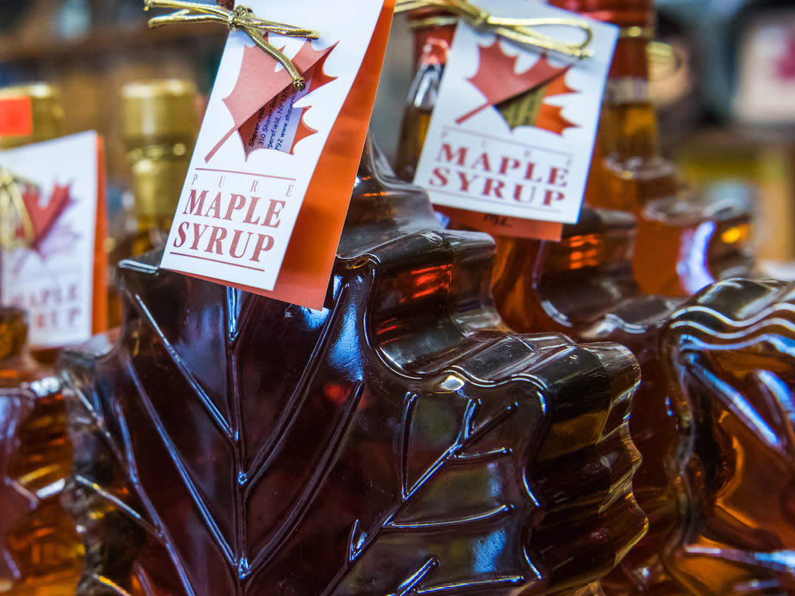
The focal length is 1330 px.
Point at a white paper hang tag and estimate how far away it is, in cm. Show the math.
Pixel: (58, 240)
Opposite edges: (57, 347), (61, 137)
Span in pixels = sqrt((61 - 57)^2 + (347 - 137)^2) = 210 px
Actual span: about 7.0 cm
Depth = focal length * actual span / span in pixels = 1330 * 7.0 / 210 = 44.3 cm
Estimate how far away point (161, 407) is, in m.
0.36
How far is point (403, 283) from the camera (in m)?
0.33
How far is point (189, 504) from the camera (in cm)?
36.2
